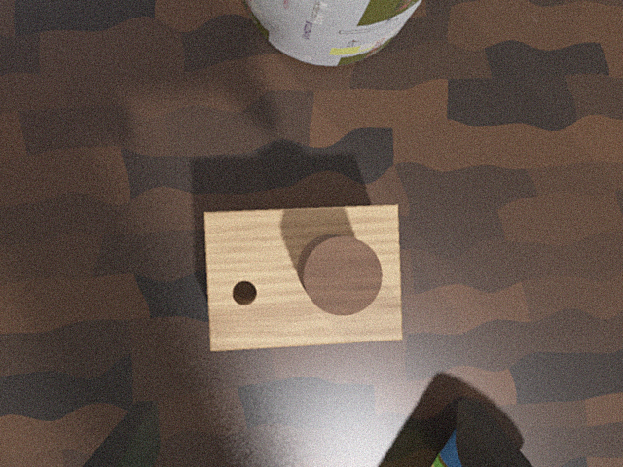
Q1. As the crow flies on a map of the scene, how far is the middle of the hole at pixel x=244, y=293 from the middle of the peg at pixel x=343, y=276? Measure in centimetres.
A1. 3.1

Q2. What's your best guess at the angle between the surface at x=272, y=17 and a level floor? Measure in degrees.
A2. 90

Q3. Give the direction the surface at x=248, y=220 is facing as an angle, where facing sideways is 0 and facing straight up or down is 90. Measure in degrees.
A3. 90

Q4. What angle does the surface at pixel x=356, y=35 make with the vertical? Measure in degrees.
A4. 0

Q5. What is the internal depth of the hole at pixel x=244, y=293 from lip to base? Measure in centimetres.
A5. 1.6

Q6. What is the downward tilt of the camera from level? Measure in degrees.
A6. 84

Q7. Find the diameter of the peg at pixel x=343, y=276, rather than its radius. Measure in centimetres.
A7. 2.4

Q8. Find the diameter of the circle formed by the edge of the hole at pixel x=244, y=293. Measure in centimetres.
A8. 0.9

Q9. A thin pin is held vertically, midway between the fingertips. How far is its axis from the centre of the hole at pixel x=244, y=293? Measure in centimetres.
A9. 1.8

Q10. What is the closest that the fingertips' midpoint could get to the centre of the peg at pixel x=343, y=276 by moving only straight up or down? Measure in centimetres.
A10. 2.5

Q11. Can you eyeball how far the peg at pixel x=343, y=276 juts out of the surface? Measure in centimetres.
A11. 2.7

